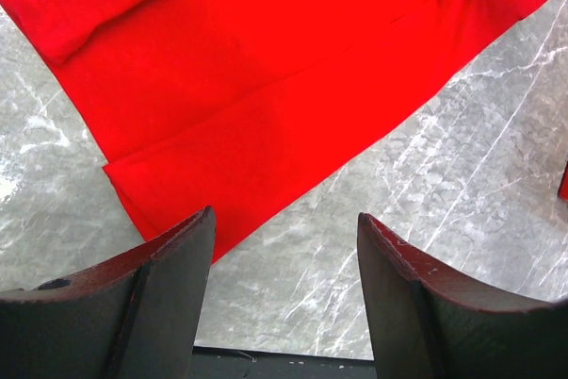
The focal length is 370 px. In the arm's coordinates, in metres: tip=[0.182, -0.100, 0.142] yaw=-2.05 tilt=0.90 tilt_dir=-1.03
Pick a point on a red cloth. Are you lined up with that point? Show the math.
Red cloth: at (227, 81)
Going straight down, the gripper lands at: (190, 177)
Offset right in the image: about 0.028 m
Offset up in the image: about 0.067 m
Image right, in the arm's axes = (cos(yaw), sin(yaw)) = (cos(-2.05), sin(-2.05)) = (-0.461, -0.887)
Image up, in the arm's axes = (-sin(yaw), cos(yaw)) = (0.887, -0.461)
Move = offset right * image right + offset up * image up = 0.028 * (-0.461, -0.887) + 0.067 * (0.887, -0.461) = (0.047, -0.056) m
Target = tip + move = (0.182, -0.100) + (0.047, -0.056) = (0.229, -0.156) m
Distance to move = sqrt(0.047^2 + (-0.056)^2) = 0.073 m
Lined up (within 0.02 m)? 0.073 >= 0.02, so no
